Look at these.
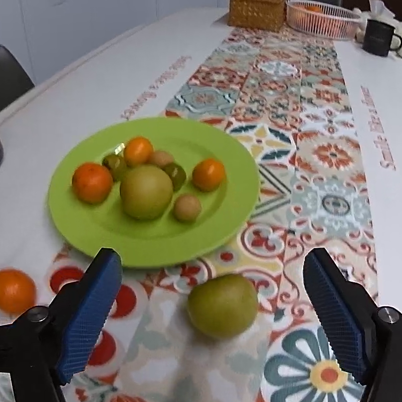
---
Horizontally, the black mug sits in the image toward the right.
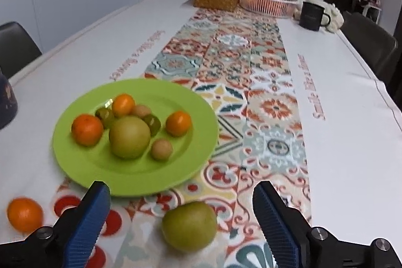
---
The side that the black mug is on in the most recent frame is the right.
